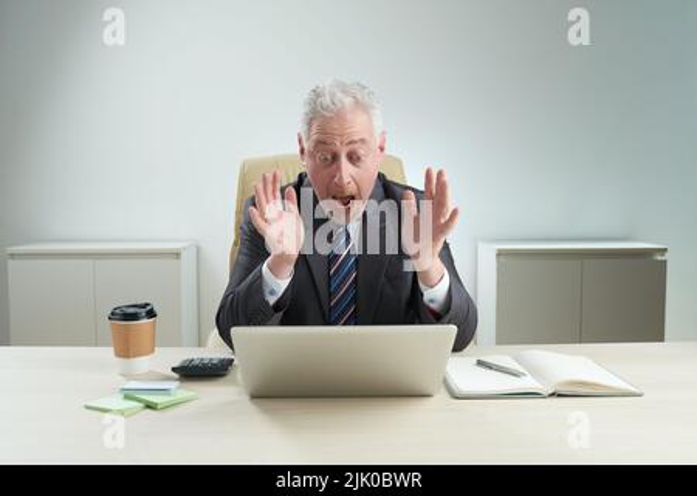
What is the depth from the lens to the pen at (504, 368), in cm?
145.6
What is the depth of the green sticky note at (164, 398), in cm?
126.7
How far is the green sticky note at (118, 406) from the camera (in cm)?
122.9
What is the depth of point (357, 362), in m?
1.222
